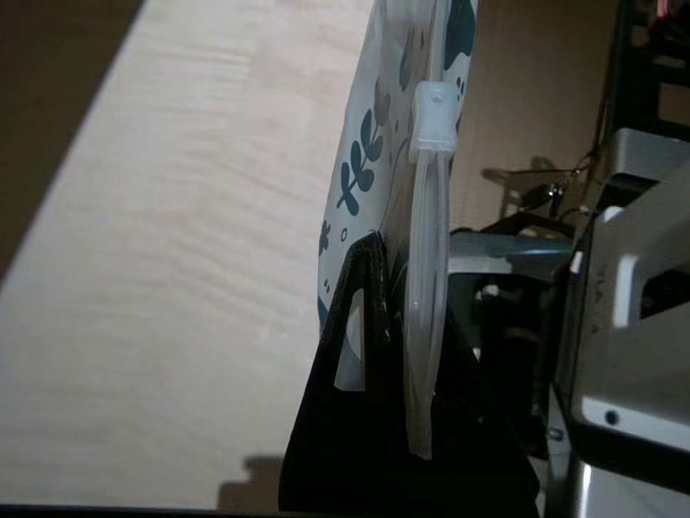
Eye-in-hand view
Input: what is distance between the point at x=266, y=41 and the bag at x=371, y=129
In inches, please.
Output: 7.6 inches
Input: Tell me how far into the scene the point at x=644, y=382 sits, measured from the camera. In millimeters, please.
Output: 306 millimeters
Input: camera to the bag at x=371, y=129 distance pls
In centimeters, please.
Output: 13.9 centimeters
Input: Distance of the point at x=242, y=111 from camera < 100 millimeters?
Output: no
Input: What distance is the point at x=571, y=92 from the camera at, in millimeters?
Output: 1264 millimeters
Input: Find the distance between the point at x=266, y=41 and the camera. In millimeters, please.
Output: 295 millimeters
